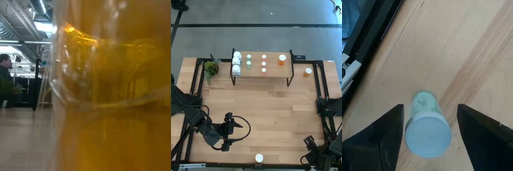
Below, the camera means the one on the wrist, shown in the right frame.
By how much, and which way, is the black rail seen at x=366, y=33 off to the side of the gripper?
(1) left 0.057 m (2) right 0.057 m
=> 1
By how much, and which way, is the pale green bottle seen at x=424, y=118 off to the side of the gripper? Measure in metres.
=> left 0.007 m
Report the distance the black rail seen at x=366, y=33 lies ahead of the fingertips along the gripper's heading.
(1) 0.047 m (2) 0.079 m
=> 1
